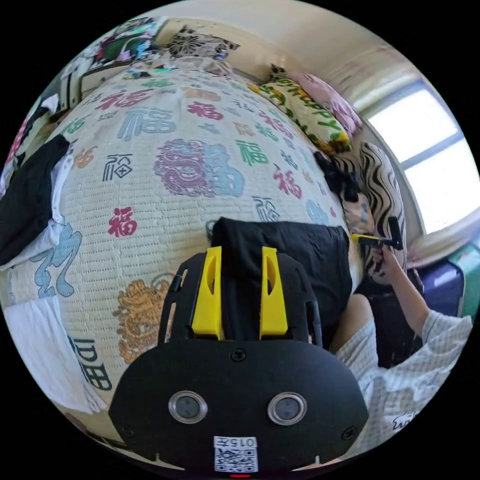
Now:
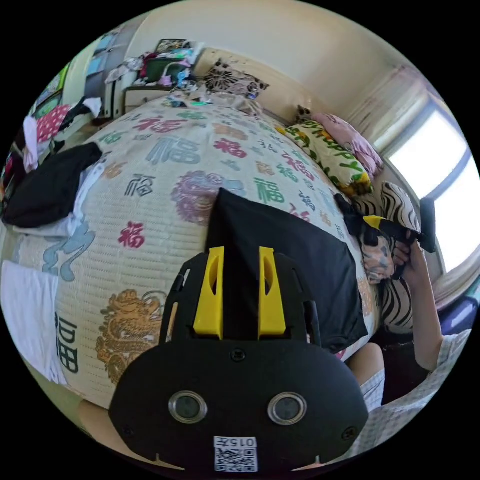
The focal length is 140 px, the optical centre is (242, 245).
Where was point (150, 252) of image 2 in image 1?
[146, 235]
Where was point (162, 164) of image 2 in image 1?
[136, 138]
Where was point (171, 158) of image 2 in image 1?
[144, 130]
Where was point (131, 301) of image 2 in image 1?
[141, 292]
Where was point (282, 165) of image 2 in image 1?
[260, 125]
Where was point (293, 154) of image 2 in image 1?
[269, 113]
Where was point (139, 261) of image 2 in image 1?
[137, 248]
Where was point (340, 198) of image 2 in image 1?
[320, 156]
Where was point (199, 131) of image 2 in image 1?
[168, 97]
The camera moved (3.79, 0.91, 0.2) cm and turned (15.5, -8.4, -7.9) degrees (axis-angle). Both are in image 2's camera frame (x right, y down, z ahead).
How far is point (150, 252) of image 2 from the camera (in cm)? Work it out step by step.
Match in image 1: (146, 235)
Lens distortion: too large to triangulate
Estimated depth: about 22.7 cm
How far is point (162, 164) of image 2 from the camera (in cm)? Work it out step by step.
Match in image 1: (136, 138)
Lens distortion: too large to triangulate
Estimated depth: about 31.4 cm
